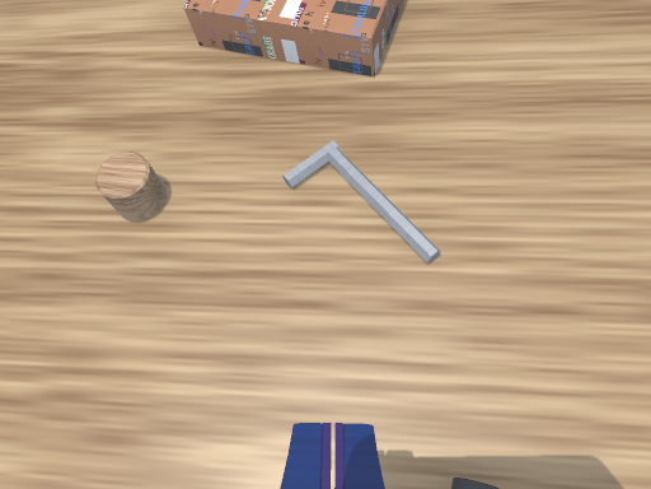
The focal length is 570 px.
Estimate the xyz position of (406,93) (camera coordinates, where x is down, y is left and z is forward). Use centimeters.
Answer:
(-6.5, -3.5, 24.7)

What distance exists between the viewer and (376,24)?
235 millimetres

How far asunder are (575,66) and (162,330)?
201mm

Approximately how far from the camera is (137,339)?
212 mm

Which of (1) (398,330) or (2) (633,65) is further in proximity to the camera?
(2) (633,65)

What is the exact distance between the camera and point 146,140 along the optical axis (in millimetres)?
253

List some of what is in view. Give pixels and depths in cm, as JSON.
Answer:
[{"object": "hex key", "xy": [368, 194], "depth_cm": 22.1}, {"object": "cylinder", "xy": [131, 186], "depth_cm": 21.7}]

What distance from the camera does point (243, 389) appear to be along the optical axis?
7.83 inches

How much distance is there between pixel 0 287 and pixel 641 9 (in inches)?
11.68

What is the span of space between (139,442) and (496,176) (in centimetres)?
16.4

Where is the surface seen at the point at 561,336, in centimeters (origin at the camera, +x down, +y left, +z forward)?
(3.1, -8.0, 19.4)

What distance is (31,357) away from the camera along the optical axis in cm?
21.4

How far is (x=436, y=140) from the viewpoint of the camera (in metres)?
0.234

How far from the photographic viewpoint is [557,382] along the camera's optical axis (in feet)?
0.614

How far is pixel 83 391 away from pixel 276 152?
0.391 feet

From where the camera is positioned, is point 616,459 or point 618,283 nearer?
point 616,459

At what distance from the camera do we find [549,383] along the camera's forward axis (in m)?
0.187

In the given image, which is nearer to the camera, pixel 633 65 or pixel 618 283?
pixel 618 283
